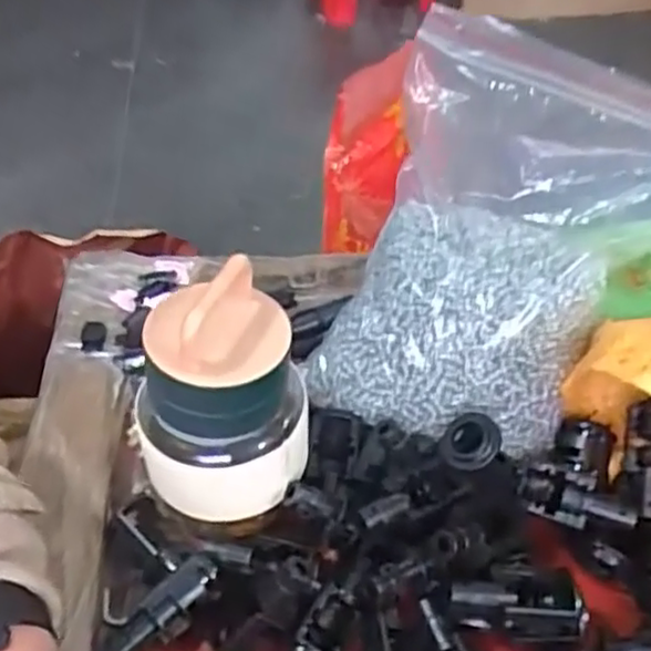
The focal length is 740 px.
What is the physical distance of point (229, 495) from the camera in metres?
0.33

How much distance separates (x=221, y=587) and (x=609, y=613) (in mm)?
179

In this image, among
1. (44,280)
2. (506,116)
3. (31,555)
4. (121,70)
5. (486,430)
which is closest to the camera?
(31,555)

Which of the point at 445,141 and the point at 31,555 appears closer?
the point at 31,555

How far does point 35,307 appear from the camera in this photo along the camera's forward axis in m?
0.79

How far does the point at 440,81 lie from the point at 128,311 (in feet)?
0.74

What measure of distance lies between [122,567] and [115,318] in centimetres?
15.7

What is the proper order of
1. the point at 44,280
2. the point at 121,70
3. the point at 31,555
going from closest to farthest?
the point at 31,555 < the point at 44,280 < the point at 121,70

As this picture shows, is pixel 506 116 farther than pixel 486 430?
Yes

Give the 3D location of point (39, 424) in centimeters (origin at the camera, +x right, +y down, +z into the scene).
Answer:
(-15.0, 5.2, 39.0)

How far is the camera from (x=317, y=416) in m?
0.38

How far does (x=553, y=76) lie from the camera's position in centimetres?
33.6

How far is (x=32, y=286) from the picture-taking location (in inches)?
31.46

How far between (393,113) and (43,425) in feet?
1.60

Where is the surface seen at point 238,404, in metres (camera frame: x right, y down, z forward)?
(-0.035, 0.032, 0.297)

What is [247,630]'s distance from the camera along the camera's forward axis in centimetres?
30.4

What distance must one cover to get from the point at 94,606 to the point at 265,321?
0.15m

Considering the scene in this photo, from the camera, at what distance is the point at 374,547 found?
34.1 cm

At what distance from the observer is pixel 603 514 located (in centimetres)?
33.3

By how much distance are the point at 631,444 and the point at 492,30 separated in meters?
0.21

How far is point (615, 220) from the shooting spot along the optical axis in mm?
355

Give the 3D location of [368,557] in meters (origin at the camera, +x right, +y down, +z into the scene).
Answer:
(0.020, 0.107, 0.342)

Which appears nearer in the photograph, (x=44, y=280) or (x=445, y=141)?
(x=445, y=141)
